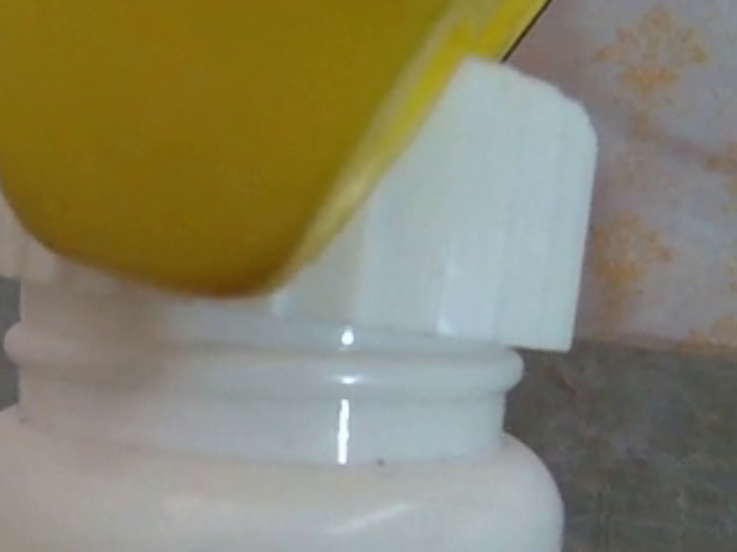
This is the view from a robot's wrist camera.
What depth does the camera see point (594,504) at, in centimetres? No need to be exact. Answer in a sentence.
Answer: In camera coordinates, point (594,504) has a depth of 42 cm.
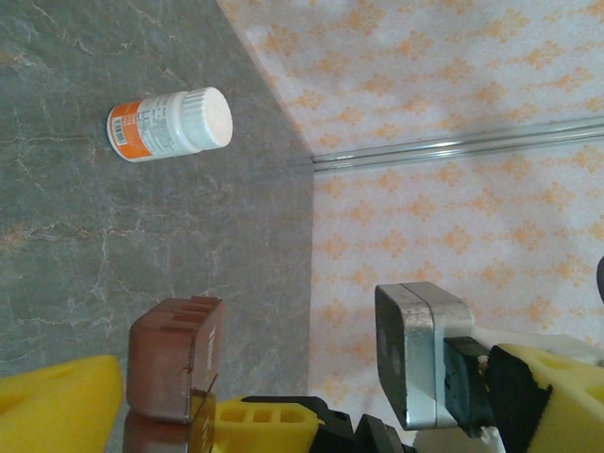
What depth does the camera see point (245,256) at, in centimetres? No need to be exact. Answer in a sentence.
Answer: In camera coordinates, point (245,256) has a depth of 47 cm.
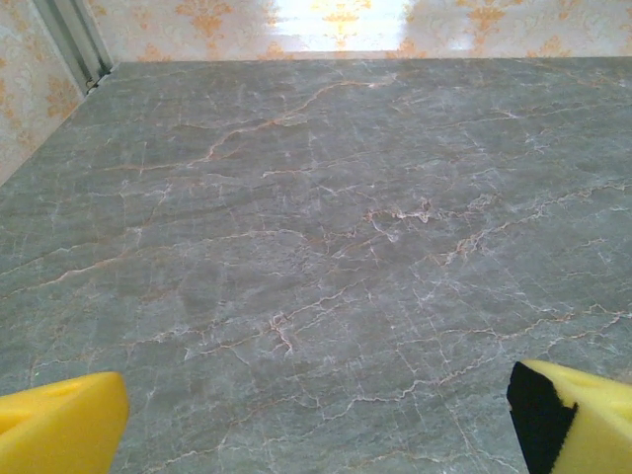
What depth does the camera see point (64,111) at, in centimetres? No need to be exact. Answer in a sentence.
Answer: In camera coordinates, point (64,111) has a depth of 42 cm.
